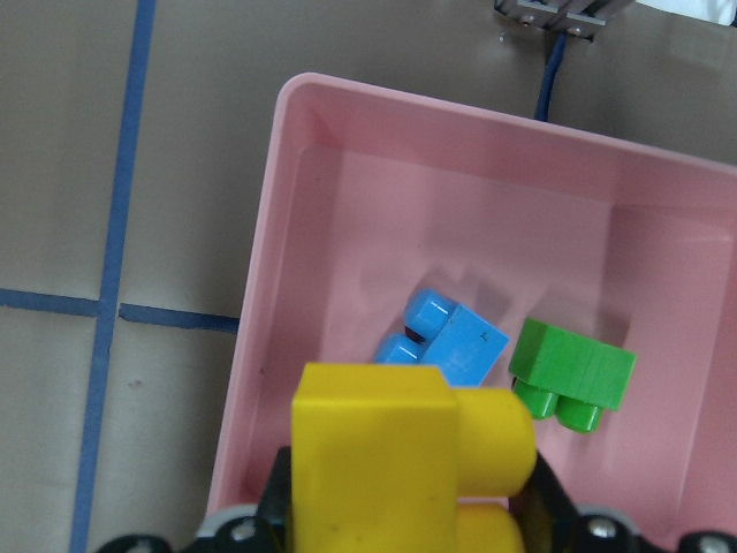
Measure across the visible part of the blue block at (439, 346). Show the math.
True size ≈ 5.5 cm
Edge pixels: (405, 324), (486, 376)
Apparent size = √((486 - 405)² + (376 - 324)²) = 96 px
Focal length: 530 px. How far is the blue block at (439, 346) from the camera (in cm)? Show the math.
Distance from the camera = focal length · true size / apparent size = 530 · 5.5 / 96 = 30.4 cm
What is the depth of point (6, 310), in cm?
30.9
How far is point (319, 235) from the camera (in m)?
0.33
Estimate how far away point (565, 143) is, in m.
0.25
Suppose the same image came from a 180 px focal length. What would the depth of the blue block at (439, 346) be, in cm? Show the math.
Distance from the camera = focal length · true size / apparent size = 180 · 5.5 / 96 = 10.3 cm
